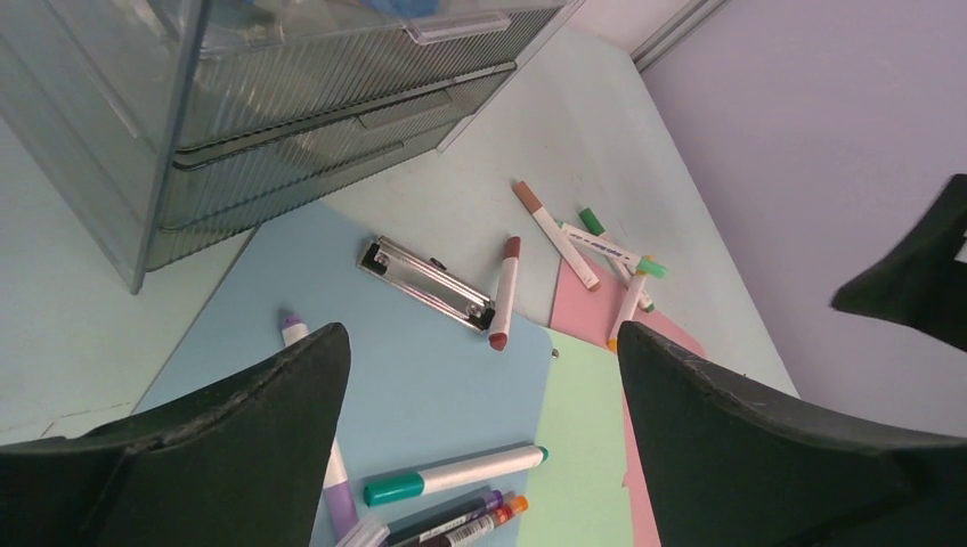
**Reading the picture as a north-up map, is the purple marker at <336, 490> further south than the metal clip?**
Yes.

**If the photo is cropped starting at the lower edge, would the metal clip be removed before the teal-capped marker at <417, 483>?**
No.

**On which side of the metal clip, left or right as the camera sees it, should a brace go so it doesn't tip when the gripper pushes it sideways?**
Left.

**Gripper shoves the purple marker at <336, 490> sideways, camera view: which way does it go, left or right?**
Left.

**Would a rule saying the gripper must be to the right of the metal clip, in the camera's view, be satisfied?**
Yes.

